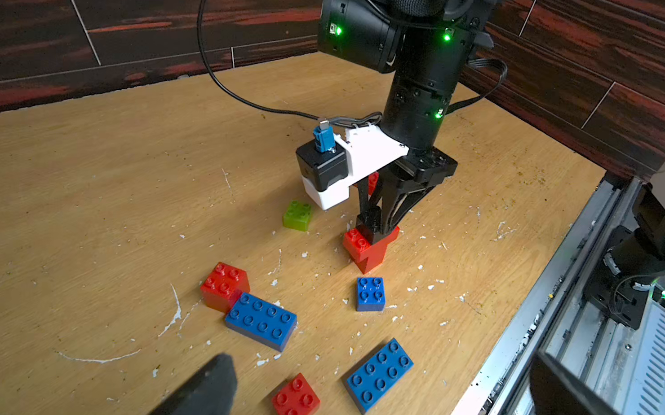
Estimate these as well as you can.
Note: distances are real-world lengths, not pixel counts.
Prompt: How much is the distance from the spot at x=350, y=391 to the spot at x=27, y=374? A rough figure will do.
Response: About 28 centimetres.

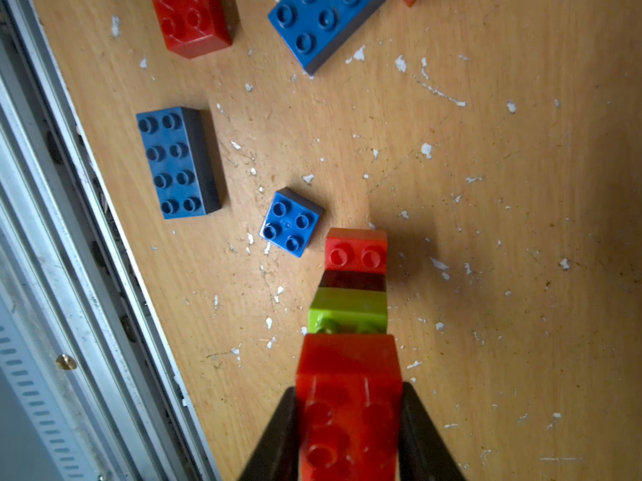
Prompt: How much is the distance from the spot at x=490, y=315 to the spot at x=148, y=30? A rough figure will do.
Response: About 29 centimetres.

